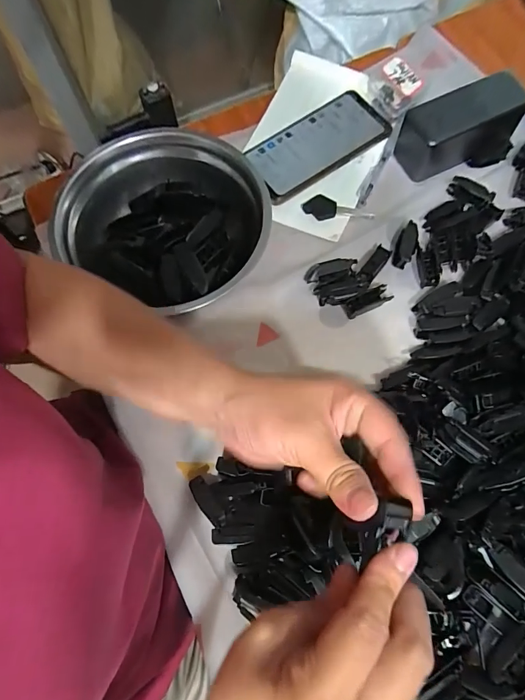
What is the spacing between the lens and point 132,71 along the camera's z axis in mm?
1238

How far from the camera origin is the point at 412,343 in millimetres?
389

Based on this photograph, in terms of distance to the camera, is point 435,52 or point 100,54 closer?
point 435,52

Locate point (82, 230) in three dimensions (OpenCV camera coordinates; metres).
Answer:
(-0.194, -0.119, 0.455)

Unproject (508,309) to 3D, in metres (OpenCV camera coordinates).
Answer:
(0.244, -0.032, 0.384)

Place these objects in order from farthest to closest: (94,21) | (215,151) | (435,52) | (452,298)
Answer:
(94,21) → (435,52) → (215,151) → (452,298)

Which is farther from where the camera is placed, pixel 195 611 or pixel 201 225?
pixel 201 225

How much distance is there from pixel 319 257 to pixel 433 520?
28.2cm

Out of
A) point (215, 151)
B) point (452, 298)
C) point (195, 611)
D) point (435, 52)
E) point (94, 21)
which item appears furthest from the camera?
point (94, 21)

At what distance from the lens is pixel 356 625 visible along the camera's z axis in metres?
0.129

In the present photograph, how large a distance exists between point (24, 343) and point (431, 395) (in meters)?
0.324

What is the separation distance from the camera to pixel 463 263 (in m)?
0.414

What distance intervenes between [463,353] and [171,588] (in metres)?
0.345

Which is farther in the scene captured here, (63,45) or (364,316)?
(63,45)

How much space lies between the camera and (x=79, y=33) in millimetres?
1033

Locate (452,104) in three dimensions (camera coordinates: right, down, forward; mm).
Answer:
(199, -242, 447)

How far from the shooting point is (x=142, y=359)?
247 mm

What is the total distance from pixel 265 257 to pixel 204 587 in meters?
0.333

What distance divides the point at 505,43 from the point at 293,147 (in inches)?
12.05

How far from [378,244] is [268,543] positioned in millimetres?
323

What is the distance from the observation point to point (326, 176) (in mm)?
467

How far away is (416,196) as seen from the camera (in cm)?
45.7

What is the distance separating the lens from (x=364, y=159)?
0.475 m
